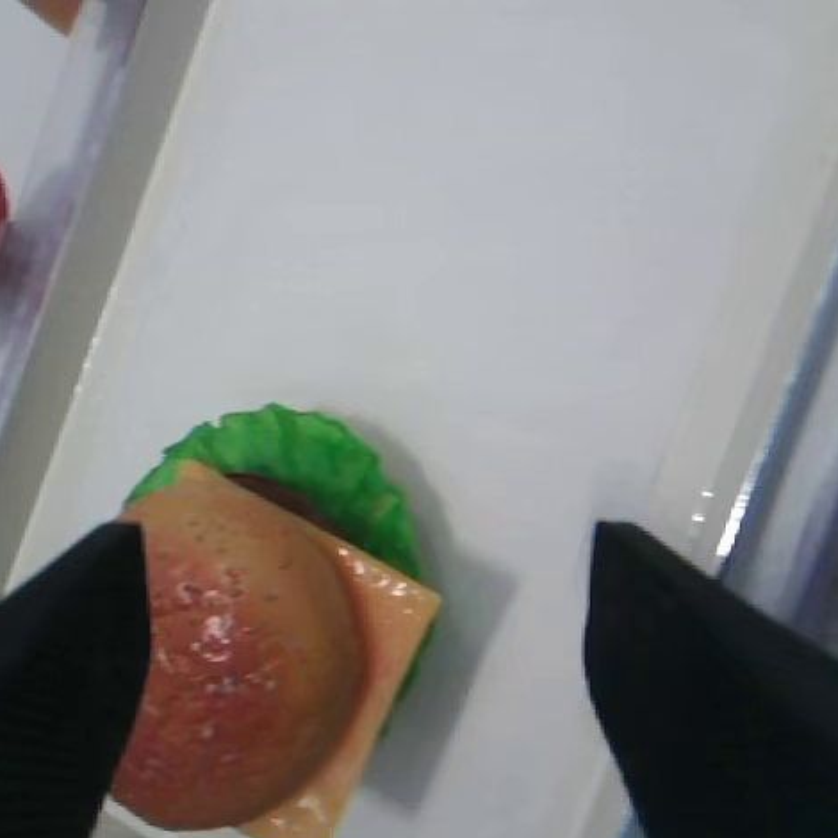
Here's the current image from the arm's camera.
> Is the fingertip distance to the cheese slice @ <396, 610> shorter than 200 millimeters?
Yes
